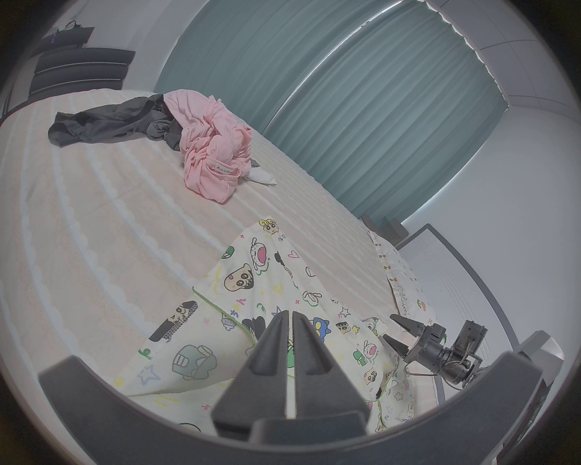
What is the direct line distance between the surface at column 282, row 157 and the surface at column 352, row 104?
81.3 cm.
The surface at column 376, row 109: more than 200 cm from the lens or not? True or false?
False.
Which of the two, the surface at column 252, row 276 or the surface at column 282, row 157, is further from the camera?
The surface at column 282, row 157.
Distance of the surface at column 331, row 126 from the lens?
116.6 cm.
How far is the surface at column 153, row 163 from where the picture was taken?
24.8 cm.
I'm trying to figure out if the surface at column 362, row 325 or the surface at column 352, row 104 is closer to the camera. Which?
The surface at column 362, row 325.
